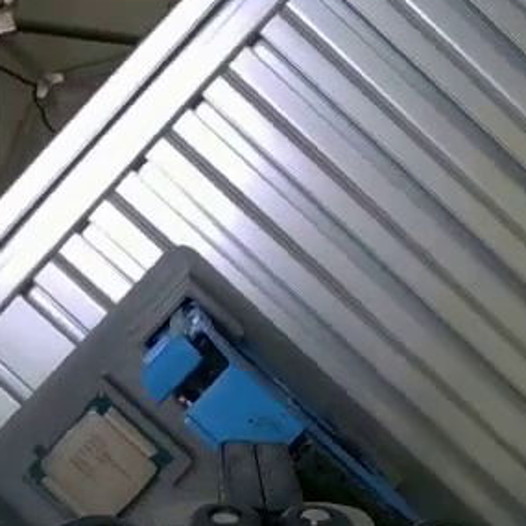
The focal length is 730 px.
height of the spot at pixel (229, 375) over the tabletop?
16.2 cm
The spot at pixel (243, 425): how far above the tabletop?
16.2 cm
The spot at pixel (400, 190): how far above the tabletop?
0.0 cm
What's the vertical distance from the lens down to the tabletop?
34.8 cm
